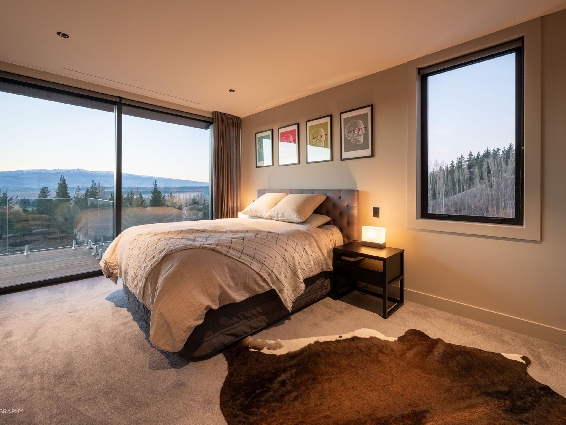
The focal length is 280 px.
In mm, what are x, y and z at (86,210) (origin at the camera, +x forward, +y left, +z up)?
(3469, 2587, 24)

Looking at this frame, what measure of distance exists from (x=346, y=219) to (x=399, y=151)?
907 mm

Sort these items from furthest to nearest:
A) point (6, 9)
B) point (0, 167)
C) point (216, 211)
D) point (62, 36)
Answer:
point (216, 211)
point (0, 167)
point (62, 36)
point (6, 9)

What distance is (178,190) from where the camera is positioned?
4316 millimetres

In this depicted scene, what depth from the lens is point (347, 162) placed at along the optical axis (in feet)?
11.2

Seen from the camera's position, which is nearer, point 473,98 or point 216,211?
point 473,98

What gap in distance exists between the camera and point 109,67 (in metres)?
2.87

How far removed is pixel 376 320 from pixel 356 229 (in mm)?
1031

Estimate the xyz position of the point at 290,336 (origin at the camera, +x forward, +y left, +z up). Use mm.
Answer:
(2127, -51, -951)

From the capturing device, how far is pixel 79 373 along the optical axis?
1.61 metres

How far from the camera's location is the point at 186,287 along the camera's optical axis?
165cm

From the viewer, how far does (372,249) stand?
2.76 metres

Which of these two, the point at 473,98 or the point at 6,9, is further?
the point at 473,98

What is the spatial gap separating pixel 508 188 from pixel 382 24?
1.71 meters

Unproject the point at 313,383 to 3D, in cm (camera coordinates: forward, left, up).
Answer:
(160, -17, -98)

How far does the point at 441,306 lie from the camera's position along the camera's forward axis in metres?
2.73

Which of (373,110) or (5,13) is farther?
(373,110)

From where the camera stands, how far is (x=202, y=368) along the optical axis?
1.71 metres

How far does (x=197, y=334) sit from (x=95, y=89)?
3349 millimetres

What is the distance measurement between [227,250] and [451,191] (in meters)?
2.19

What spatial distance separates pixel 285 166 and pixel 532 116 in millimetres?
2676

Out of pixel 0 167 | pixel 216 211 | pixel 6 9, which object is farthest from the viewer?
pixel 216 211

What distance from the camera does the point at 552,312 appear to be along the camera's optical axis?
87.2 inches
